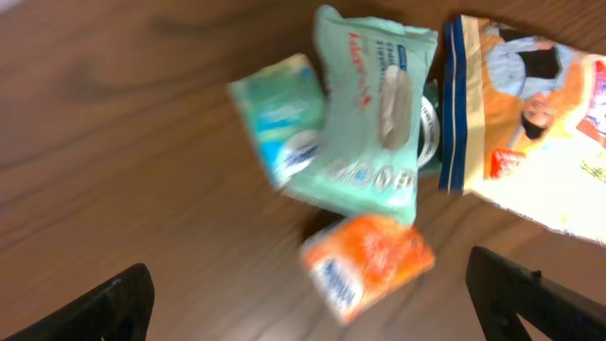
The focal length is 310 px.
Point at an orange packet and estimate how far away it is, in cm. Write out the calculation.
Location: (365, 256)
Opposite edges: (342, 221), (389, 292)
Size in pixels = √((389 − 342)² + (292 − 221)²) = 85 px
Real size ≈ 5.3 cm
Distance = focal length × real size / size in pixels = 310 × 5.3 / 85 = 19.3 cm
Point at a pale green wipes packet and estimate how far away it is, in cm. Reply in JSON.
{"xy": [358, 178], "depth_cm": 16.1}
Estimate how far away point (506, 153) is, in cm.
16.7
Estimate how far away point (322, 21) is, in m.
0.167
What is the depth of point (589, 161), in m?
0.176
